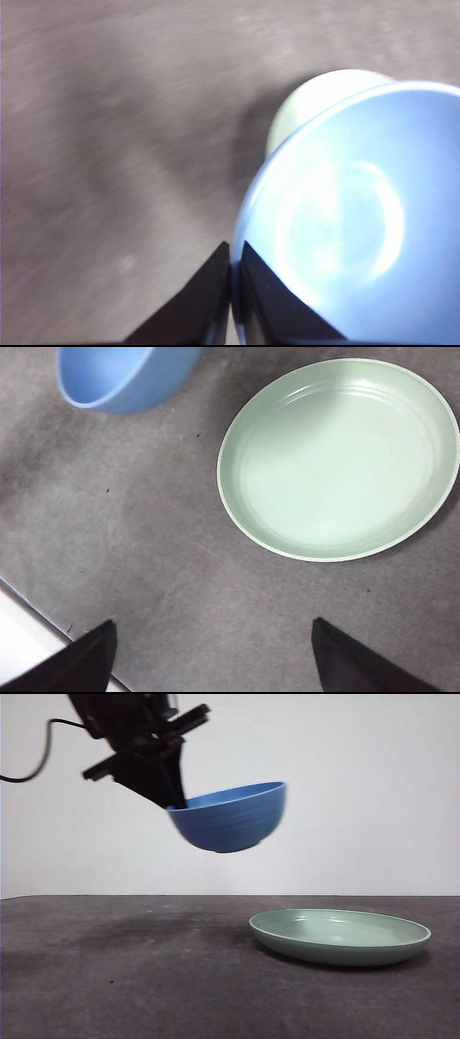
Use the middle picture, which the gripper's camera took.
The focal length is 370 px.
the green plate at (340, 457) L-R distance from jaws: 11.7 cm right
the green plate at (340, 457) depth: 34.3 cm
